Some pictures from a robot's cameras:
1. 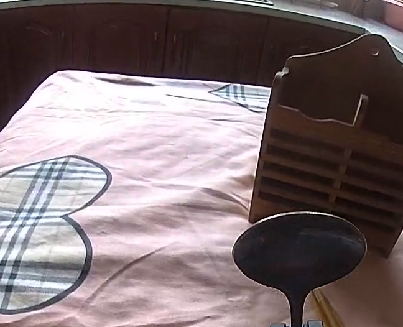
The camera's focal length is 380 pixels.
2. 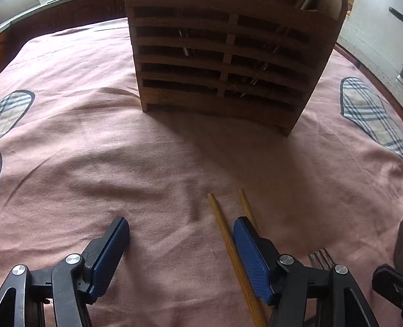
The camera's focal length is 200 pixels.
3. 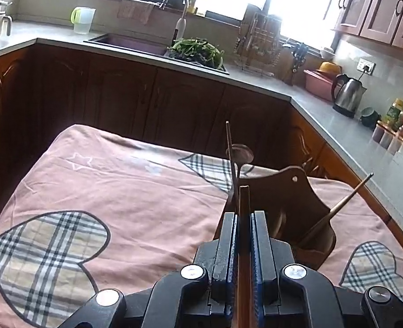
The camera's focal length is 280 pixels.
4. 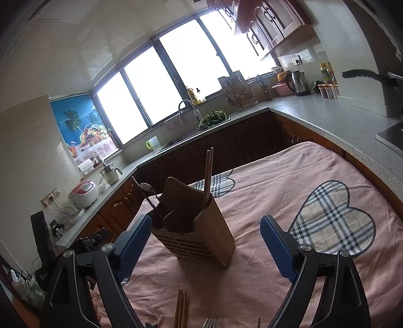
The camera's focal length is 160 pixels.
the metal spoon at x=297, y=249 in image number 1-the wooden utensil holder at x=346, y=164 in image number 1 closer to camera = The metal spoon
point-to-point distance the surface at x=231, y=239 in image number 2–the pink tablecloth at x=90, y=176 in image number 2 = 0.104 meters
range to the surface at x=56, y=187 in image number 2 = 0.118 meters
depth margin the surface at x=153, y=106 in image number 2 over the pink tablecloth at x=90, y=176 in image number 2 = 0.050 meters
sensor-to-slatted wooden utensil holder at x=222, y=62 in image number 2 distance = 0.132 meters
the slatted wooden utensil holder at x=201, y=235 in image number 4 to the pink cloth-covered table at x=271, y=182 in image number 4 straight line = 0.290 meters
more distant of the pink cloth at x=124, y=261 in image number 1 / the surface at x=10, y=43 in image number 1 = The surface at x=10, y=43 in image number 1
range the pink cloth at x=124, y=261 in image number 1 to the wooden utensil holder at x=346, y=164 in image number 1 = 0.195 meters
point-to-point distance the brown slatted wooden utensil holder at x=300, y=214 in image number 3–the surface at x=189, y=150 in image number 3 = 1.209 meters
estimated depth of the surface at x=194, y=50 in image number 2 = 0.127 meters
